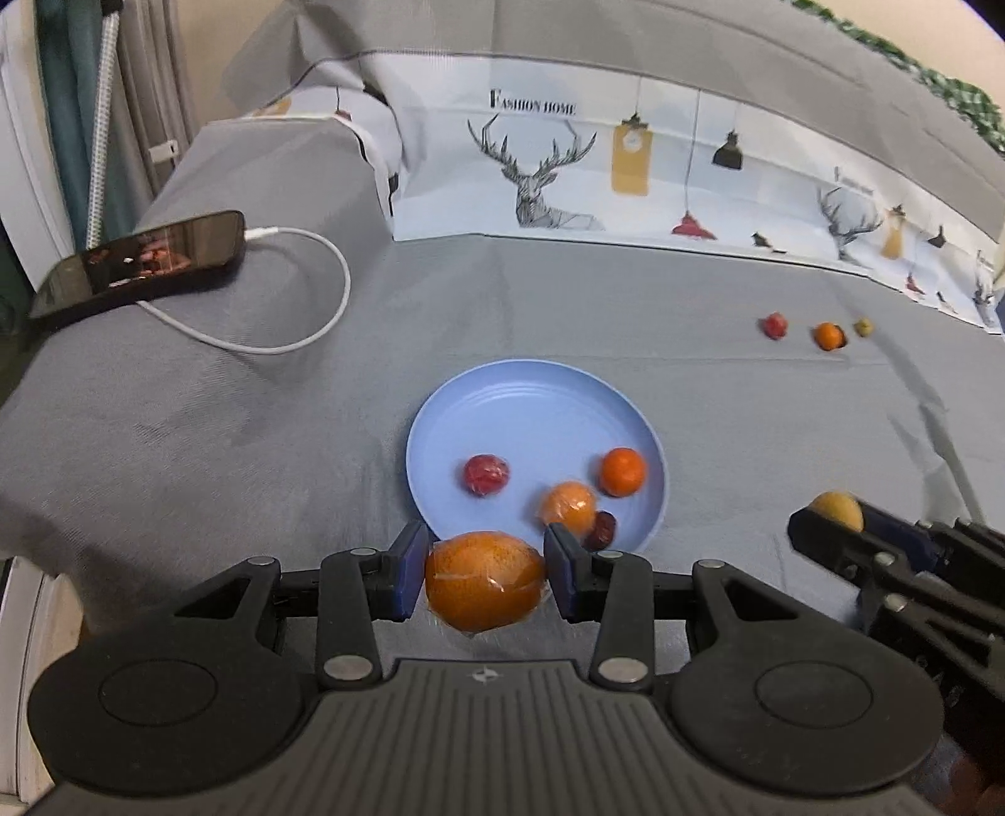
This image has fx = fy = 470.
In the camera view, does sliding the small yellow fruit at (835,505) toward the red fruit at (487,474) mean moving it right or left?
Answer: left
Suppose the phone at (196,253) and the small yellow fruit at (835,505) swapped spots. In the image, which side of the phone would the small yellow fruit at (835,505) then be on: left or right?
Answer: left
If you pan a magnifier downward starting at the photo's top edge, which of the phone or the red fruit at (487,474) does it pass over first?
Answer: the phone
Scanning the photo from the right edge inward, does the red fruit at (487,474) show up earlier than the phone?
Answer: yes
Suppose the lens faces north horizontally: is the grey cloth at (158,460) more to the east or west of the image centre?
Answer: west
